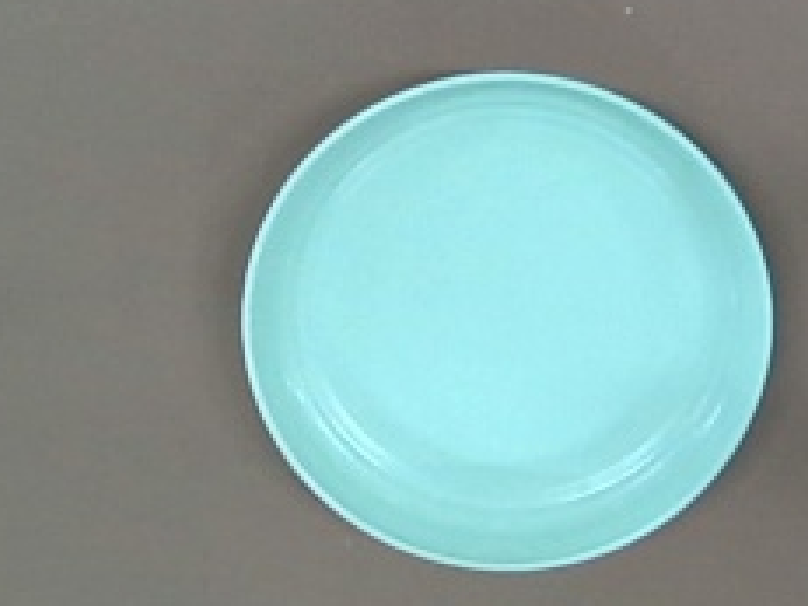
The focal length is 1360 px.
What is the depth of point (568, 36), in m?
0.504
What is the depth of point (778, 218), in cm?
52.5
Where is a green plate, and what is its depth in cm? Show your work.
Position in the image: (505, 320)
Edge pixels: (243, 324), (774, 324)
Apparent span = 774 − 243 = 531 px
Real span ≈ 20.4 cm
Distance = focal length × real span / apparent span = 1360 × 20.4 / 531 = 52.2 cm
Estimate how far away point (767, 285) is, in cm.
51.9
